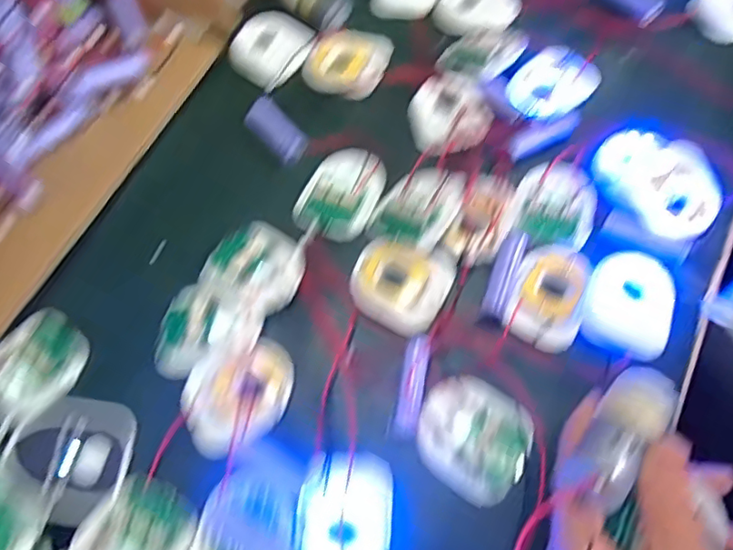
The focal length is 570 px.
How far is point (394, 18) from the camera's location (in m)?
0.455

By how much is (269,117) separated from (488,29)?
0.183 m

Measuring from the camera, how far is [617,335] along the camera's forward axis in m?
0.320

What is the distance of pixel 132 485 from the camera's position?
0.299 m

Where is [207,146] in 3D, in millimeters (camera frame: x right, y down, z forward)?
(-111, -90, 396)

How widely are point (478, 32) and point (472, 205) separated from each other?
16.1 centimetres

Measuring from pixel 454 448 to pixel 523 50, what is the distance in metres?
0.284

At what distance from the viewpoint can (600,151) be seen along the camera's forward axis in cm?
37.5

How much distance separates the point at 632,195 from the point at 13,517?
1.254ft

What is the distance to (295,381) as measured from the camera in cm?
32.1

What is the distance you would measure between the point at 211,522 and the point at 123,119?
0.899 ft

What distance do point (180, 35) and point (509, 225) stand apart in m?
0.286

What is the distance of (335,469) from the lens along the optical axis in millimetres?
296

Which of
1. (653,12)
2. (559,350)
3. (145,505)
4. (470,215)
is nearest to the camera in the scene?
(145,505)

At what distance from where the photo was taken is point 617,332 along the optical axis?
321 mm

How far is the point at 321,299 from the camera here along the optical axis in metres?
0.339

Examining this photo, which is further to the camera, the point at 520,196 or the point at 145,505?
the point at 520,196

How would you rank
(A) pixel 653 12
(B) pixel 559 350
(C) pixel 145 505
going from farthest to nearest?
(A) pixel 653 12, (B) pixel 559 350, (C) pixel 145 505

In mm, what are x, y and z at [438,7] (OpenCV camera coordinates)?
(57, -214, 453)

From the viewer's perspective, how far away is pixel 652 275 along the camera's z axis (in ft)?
1.095

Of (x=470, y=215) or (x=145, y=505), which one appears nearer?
(x=145, y=505)

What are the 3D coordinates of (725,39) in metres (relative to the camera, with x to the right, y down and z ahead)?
(0.268, -0.176, 0.424)

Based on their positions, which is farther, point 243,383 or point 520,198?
point 520,198
